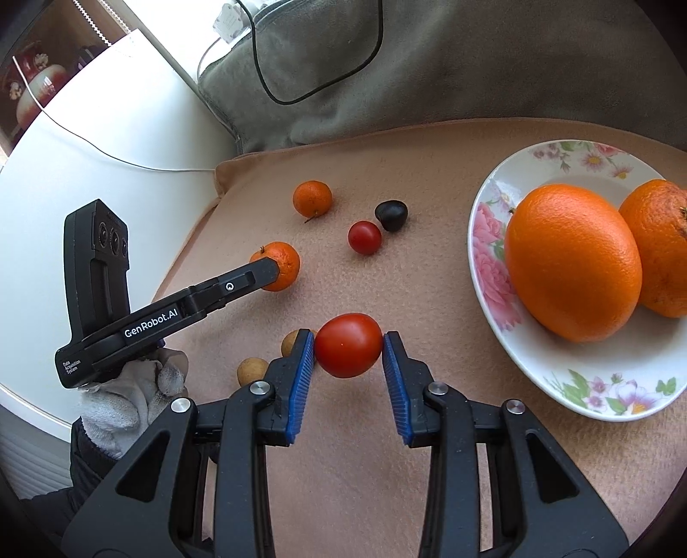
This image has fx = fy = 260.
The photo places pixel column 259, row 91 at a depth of 11.4 inches.
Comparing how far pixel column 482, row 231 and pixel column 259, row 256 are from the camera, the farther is pixel column 259, row 256.
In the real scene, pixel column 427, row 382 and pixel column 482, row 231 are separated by 3.6 inches, point to point.
